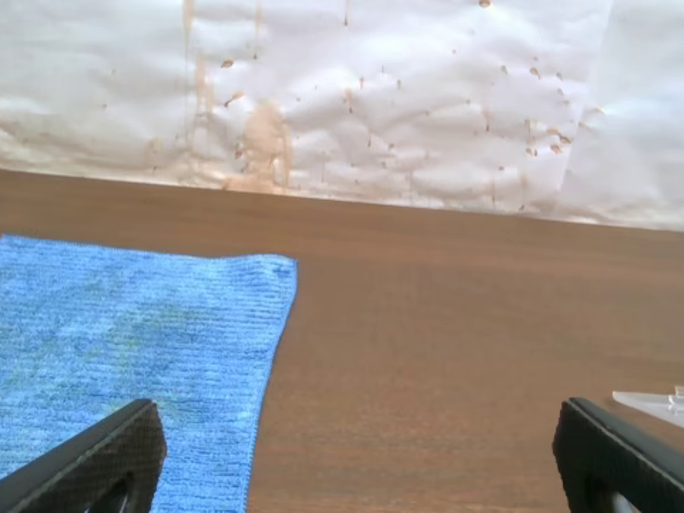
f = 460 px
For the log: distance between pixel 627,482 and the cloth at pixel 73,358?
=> 14.2 in
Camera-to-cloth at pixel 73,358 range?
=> 13.2 in
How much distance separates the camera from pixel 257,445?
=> 11.3 in
